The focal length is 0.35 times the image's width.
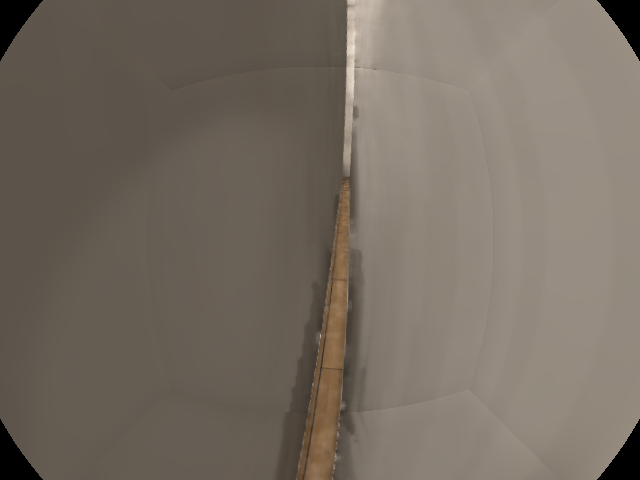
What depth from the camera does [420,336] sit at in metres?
0.113

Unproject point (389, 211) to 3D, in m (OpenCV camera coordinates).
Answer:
(0.079, -0.032, 0.241)

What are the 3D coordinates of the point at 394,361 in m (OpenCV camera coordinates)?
(0.060, 0.098, 0.153)

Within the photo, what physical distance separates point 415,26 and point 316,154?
24.1 cm

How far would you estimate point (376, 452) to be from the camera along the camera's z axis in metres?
0.127

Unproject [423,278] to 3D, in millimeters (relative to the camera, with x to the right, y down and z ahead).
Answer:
(63, 23, 123)

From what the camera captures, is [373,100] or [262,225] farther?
[373,100]

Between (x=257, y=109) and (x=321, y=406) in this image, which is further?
(x=321, y=406)

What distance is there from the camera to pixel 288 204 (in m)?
0.188

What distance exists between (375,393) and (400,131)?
271 millimetres

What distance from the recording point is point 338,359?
2.357 feet

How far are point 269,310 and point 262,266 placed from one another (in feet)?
0.130

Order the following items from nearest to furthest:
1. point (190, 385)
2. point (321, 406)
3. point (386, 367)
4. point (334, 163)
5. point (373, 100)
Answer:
point (190, 385)
point (386, 367)
point (373, 100)
point (321, 406)
point (334, 163)

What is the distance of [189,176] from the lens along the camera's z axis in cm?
5.9

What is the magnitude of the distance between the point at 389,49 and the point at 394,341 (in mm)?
344

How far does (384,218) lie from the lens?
26.9 centimetres

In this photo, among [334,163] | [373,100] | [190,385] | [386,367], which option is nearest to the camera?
[190,385]

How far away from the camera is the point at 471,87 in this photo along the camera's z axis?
62 millimetres

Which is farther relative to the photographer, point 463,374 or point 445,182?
point 445,182

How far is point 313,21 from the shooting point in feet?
0.601

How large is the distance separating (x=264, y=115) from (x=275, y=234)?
83mm

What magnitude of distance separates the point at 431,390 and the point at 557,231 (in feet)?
0.302

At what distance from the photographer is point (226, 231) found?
0.285 feet
